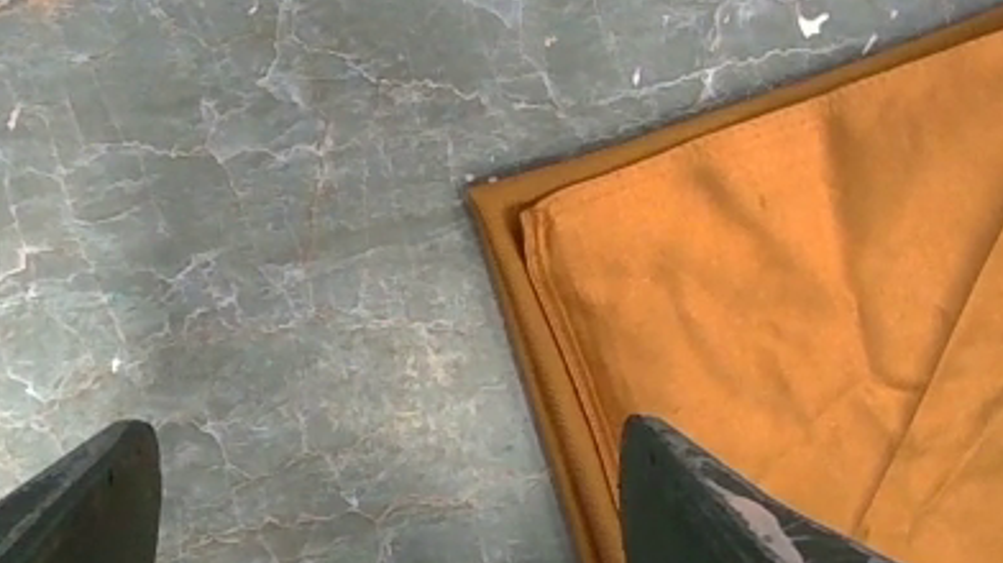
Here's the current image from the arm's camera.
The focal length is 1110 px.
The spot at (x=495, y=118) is 0.000 meters above the table.
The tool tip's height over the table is 0.174 meters.
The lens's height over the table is 0.315 meters.
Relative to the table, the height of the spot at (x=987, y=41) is 0.016 meters.
